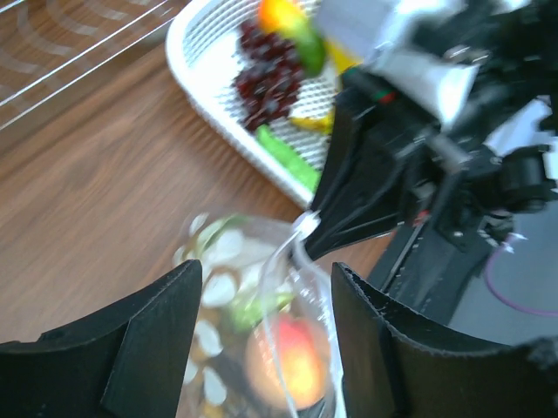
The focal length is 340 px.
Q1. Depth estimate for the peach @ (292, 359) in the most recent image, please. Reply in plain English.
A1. The peach @ (292, 359) in the most recent image is at a depth of 25.0 cm.

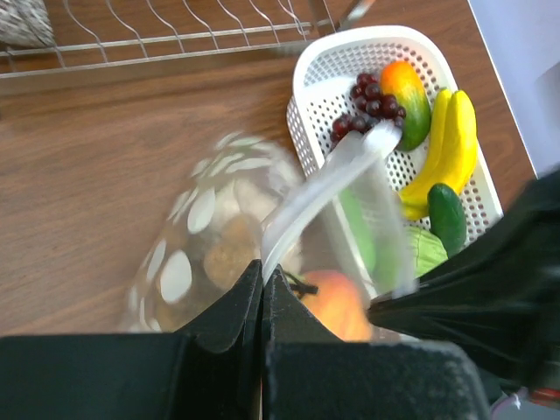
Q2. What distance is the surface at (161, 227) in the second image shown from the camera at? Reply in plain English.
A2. The camera is separated from the surface at (161, 227) in the second image shown by 37.5 cm.

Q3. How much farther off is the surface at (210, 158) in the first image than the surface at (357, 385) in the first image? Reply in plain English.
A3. From the camera, the surface at (210, 158) in the first image is more distant than the surface at (357, 385) in the first image by 34.8 cm.

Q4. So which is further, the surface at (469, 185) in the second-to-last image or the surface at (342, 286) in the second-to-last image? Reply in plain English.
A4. When the surface at (469, 185) in the second-to-last image and the surface at (342, 286) in the second-to-last image are compared by camera distance, the farther is the surface at (469, 185) in the second-to-last image.

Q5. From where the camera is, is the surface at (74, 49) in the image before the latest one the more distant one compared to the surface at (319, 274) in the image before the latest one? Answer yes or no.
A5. yes

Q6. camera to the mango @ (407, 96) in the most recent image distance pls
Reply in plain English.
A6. The picture puts the mango @ (407, 96) in the most recent image at a depth of 45.0 cm.

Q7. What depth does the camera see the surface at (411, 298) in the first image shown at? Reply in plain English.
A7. The surface at (411, 298) in the first image shown appears at a camera distance of 50.1 cm.

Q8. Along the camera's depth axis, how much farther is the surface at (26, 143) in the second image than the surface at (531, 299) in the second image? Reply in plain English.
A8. The front-to-back separation from the surface at (531, 299) in the second image back to the surface at (26, 143) in the second image is 20.0 cm.

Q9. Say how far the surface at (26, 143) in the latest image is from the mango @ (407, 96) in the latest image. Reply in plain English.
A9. The surface at (26, 143) in the latest image and the mango @ (407, 96) in the latest image sit about 44.3 cm from each other.

